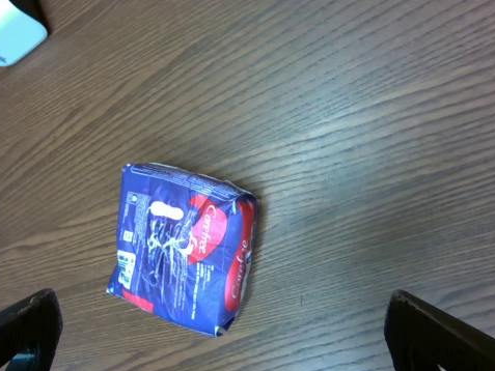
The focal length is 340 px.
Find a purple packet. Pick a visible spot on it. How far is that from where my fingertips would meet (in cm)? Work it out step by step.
Where the fingertips would meet: at (220, 308), depth ≈ 9.5 cm
Purple packet: at (186, 211), depth ≈ 27.5 cm
Forward = object depth - fingertip depth = 27.5 - 9.5 = 18.0 cm
Right of the fingertips ≈ -2.8 cm
Down from the fingertips ≈ -1.3 cm
Straight-line distance = √(forward² + right² + down²) = √(18.0² + (-2.8)² + (-1.3)²) = 18.3 cm
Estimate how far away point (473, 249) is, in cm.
25.9
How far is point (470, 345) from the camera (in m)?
0.063
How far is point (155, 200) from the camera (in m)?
0.287
